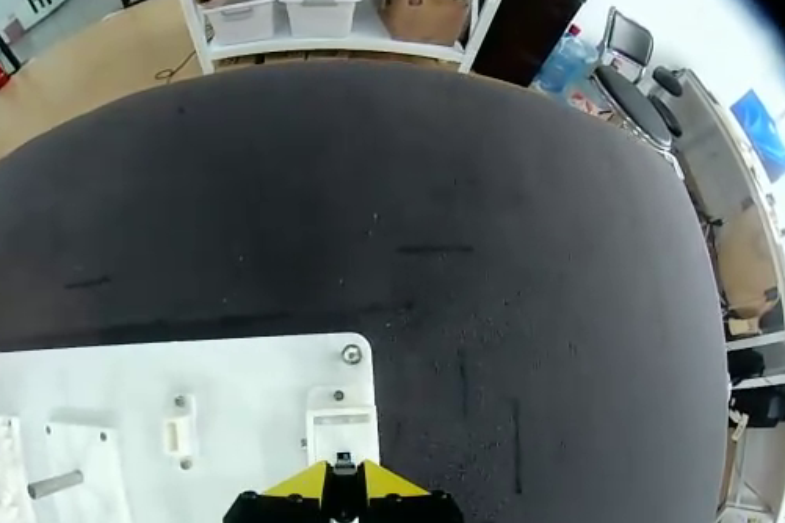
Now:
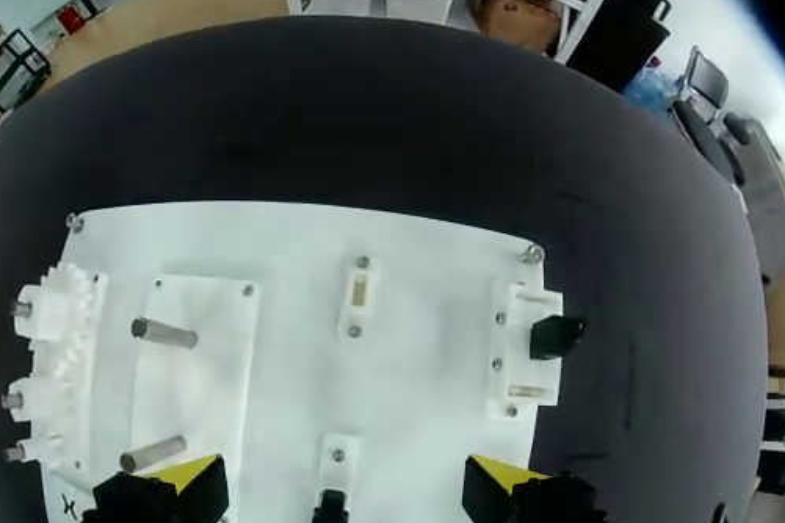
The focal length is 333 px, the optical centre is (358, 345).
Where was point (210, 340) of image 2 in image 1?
[91, 477]
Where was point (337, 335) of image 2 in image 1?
[173, 469]
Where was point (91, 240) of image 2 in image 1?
[0, 382]
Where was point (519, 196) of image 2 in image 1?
[348, 273]
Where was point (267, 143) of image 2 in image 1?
[103, 272]
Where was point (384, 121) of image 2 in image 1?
[200, 220]
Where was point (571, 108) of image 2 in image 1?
[433, 126]
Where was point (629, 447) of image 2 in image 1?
[524, 510]
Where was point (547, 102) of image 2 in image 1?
[400, 128]
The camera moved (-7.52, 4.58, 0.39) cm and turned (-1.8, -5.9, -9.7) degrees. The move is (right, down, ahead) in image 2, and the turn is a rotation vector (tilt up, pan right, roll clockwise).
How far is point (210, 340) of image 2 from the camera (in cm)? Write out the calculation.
In image 1: (91, 477)
Lens distortion: too large to triangulate
Depth ≈ 14.0 cm
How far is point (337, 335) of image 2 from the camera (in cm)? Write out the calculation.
In image 1: (173, 469)
Lens distortion: too large to triangulate
Depth ≈ 14.7 cm
